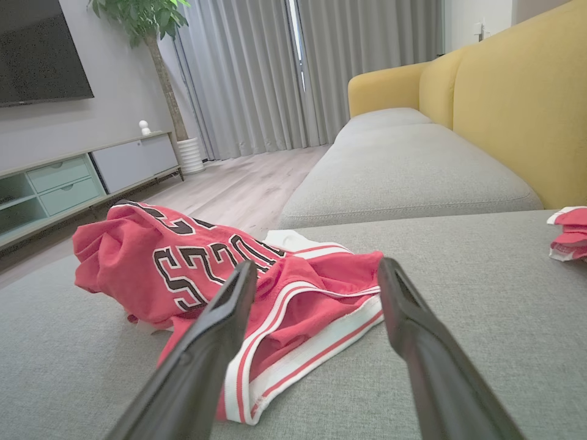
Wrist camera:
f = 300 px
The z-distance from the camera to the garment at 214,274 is 26 cm.
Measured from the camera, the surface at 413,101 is 249 cm away.
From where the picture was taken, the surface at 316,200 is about 68 cm away.
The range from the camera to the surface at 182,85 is 383 cm.
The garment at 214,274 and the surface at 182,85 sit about 413 cm from each other.
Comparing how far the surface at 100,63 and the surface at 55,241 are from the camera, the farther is the surface at 100,63.
